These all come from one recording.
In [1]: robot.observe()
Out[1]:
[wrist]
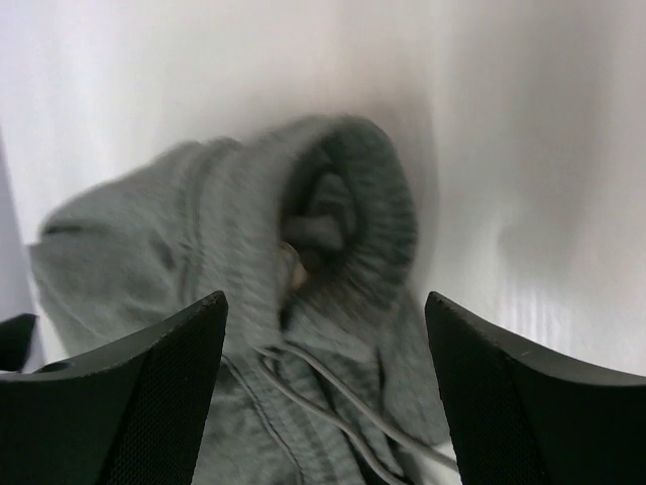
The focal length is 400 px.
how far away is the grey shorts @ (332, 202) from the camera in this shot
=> About 8.9 inches
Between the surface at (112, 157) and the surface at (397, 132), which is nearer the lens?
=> The surface at (397, 132)
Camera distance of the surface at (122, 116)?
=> About 16.2 inches
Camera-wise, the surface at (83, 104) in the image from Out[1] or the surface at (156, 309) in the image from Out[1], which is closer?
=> The surface at (156, 309) in the image from Out[1]
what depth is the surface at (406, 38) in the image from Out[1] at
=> About 8.4 inches
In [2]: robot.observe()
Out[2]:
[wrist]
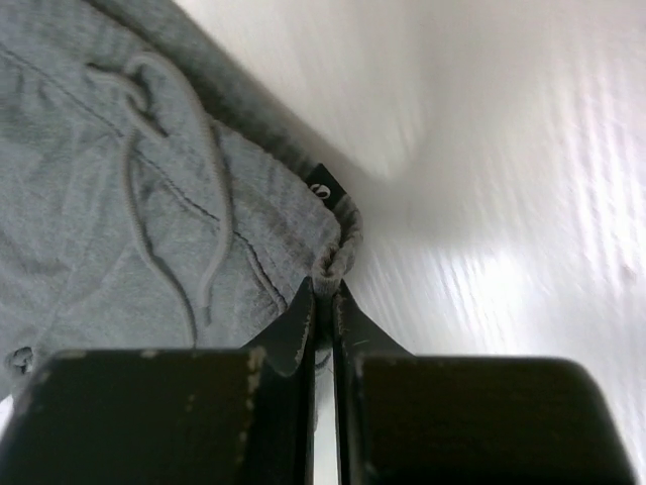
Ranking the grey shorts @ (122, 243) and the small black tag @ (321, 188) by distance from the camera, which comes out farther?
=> The grey shorts
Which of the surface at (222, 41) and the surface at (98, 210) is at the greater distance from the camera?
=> The surface at (98, 210)
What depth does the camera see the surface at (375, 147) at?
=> About 6.7 inches
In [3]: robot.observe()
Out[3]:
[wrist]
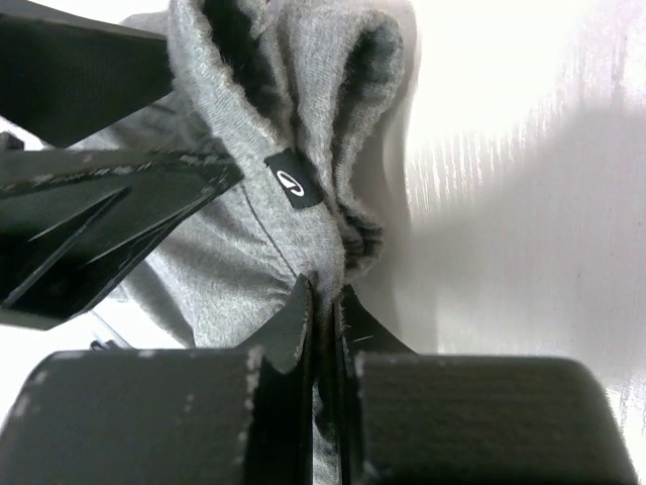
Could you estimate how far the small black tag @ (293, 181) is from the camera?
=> About 5.4 inches
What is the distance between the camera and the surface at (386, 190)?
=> About 5.6 inches
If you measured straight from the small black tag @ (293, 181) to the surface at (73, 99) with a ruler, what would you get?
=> About 4.0 inches
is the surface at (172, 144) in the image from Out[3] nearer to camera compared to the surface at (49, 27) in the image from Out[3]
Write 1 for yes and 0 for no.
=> 0
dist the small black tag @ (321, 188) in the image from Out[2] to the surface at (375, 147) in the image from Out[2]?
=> About 1.2 inches
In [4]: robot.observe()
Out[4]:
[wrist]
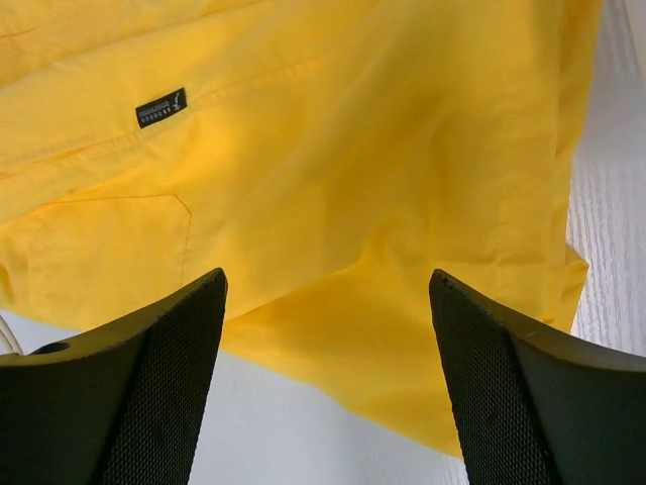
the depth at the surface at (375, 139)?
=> About 9.6 inches
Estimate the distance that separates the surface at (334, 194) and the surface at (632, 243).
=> About 7.0 inches
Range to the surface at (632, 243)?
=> About 8.6 inches
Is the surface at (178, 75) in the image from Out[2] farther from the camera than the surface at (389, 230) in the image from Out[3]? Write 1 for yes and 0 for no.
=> 1
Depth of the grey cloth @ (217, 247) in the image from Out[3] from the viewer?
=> About 6.8 inches
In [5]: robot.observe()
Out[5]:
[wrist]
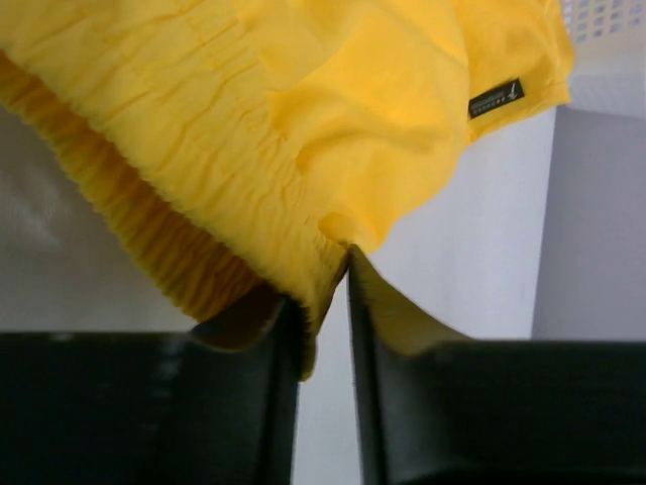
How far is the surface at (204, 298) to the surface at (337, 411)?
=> About 5.5 inches
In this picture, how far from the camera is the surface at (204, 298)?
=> About 4.9 inches
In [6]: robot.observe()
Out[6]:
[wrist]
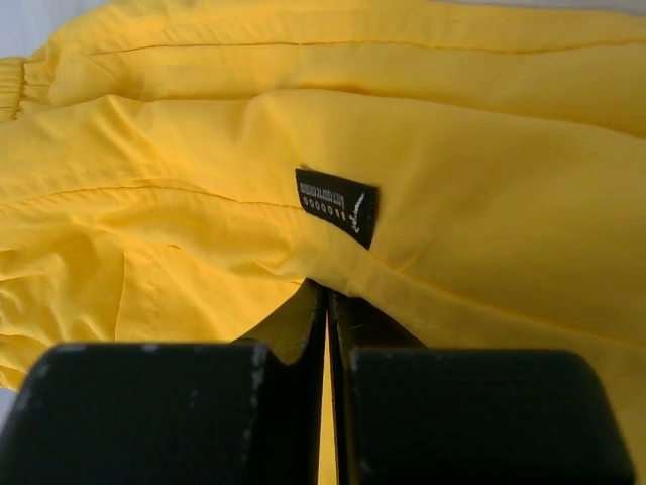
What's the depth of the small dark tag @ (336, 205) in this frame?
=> About 5.5 inches
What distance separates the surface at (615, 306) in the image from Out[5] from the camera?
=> About 20.8 inches
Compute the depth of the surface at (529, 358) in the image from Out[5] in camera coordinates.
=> About 1.3 inches
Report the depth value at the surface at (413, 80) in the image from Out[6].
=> About 5.2 inches
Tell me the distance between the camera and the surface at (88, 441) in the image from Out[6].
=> About 1.3 inches
